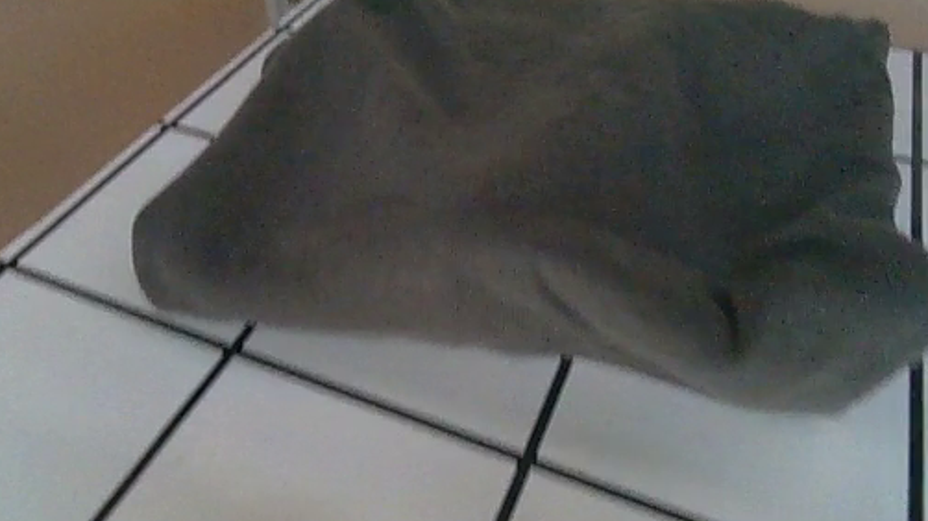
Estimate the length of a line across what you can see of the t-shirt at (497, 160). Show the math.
Actual size ~ 20.2 cm
Edge pixels: (233, 117), (895, 226)
Apparent size = sqrt((895 - 233)**2 + (226 - 117)**2) = 671 px
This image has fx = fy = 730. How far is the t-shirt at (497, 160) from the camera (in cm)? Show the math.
Distance from the camera = focal length * actual size / apparent size = 730 * 20.2 / 671 = 22.0 cm
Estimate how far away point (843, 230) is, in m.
0.186
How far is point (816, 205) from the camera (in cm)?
21.1
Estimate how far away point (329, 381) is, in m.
0.229
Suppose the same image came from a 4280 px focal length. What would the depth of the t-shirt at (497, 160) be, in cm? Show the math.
Distance from the camera = focal length * actual size / apparent size = 4280 * 20.2 / 671 = 128.8 cm
